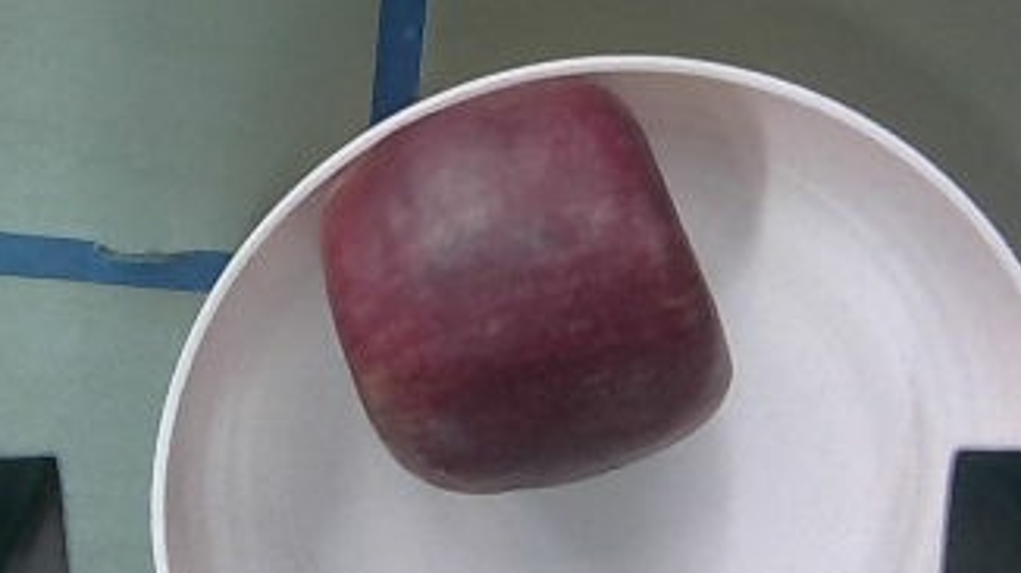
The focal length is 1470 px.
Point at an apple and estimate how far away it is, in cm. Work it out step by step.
Location: (518, 299)
Edges: (440, 110), (586, 473)
Span in pixels = √((586 - 440)² + (473 - 110)²) = 391 px
Real span ≈ 7.1 cm
Distance = focal length · real span / span in pixels = 1470 · 7.1 / 391 = 26.7 cm
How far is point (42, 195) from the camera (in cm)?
32.8
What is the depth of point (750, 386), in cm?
32.8
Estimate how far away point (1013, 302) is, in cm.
30.5
